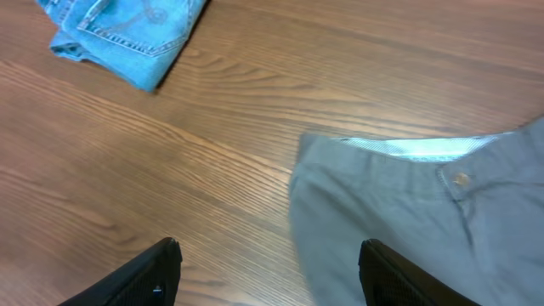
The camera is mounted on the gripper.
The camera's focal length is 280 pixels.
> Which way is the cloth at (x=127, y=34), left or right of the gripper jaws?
left
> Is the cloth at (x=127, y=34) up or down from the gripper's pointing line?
up
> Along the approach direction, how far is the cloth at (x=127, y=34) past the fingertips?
358 mm
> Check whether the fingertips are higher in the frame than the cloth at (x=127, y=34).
no
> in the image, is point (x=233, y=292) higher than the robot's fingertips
no
